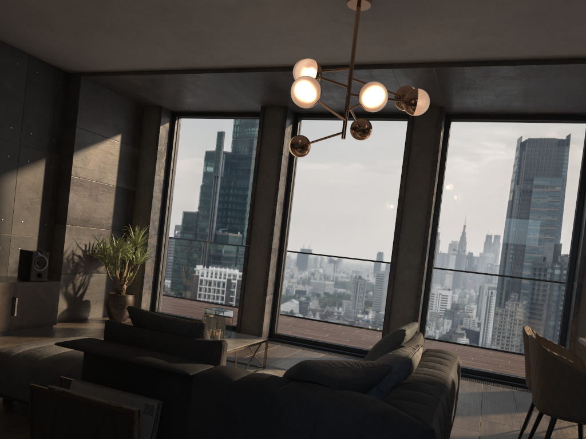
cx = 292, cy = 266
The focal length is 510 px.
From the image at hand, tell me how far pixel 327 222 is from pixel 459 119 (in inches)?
77.9

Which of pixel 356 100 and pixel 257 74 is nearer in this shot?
pixel 257 74

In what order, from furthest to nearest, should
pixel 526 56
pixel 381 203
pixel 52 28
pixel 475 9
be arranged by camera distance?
pixel 381 203, pixel 52 28, pixel 526 56, pixel 475 9

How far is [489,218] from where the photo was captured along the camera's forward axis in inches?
227

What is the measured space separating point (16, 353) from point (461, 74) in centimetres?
432

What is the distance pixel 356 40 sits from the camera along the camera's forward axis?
12.0ft

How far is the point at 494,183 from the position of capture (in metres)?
5.76

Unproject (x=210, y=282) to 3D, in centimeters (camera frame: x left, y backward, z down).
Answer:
(116, -710, 23)

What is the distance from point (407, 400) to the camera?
2.29 meters

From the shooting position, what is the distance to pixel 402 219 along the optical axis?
231 inches

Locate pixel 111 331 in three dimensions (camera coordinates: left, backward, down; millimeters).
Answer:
(1020, -2847, 372)

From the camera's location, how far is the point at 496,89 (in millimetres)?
4964

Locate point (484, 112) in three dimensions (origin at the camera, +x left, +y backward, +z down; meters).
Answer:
(-2.17, -5.74, -1.74)

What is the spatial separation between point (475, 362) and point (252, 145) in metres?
3.98

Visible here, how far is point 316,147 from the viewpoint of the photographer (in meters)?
6.55

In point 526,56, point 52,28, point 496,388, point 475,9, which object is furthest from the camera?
point 496,388

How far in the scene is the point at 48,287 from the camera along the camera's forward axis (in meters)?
5.61

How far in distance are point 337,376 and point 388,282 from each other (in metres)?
3.88

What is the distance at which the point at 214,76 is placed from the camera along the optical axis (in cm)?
554

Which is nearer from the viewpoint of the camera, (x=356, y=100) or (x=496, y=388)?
(x=496, y=388)

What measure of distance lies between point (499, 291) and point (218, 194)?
3.87 meters

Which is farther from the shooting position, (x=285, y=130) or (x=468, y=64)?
(x=285, y=130)

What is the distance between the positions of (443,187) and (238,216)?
2.72 meters
